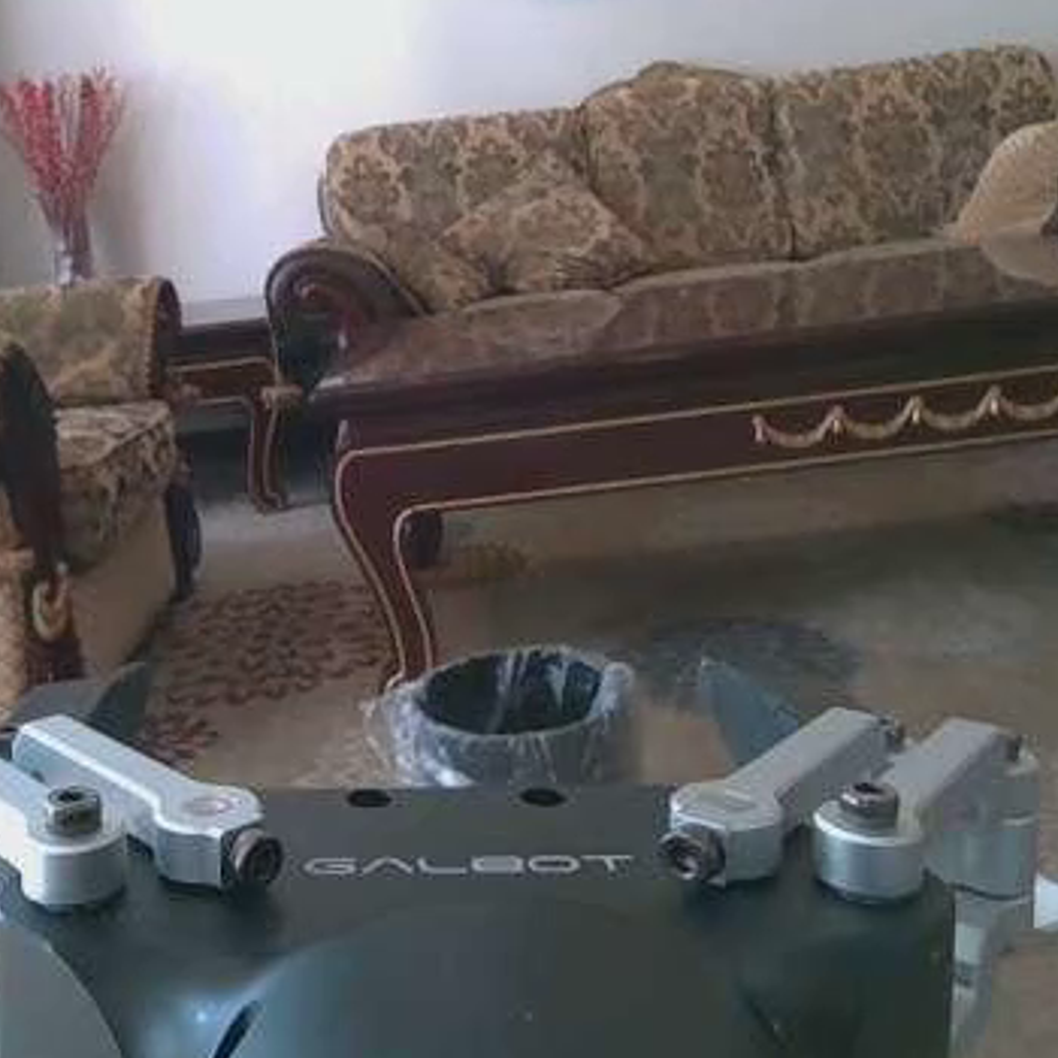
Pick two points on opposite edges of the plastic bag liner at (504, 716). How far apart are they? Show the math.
Real size ≈ 26.6 cm
Edges: (373, 716), (633, 716)
Size in pixels = 633 - 373 = 260 px
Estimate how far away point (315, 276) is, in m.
2.876
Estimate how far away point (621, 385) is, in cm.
169.2
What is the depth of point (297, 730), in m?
1.798
